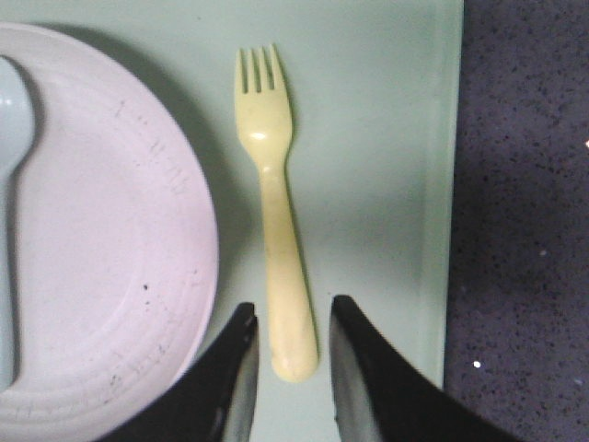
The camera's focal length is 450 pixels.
Prompt: how far r the fingers from the plate at (117, 253)
Report lengths in centimeters. Digits only.
Response: 13.4

Prompt: what sideways move puts the gripper in line with the pale blue spoon, in centimeters?
Response: 13.1 left

Prompt: What's the camera depth reading for the pale blue spoon, in centimeters? Digits only.
Response: 21.1

